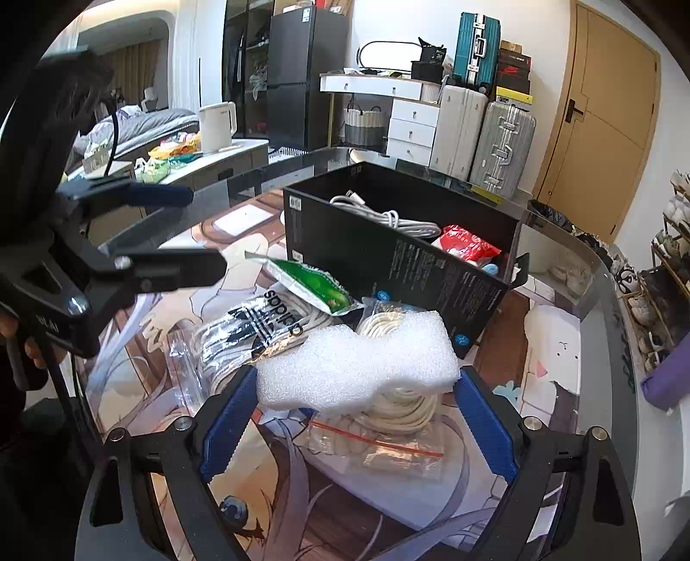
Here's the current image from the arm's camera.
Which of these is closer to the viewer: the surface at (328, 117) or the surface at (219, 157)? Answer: The surface at (219, 157).
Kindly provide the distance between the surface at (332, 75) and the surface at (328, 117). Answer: Approx. 454 mm.
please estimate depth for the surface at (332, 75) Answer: Approx. 1511 mm.
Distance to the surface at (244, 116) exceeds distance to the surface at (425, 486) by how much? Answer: Approx. 2028 mm.
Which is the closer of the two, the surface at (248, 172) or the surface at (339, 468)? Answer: The surface at (339, 468).
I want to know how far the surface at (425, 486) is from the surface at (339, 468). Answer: Approx. 50 mm.
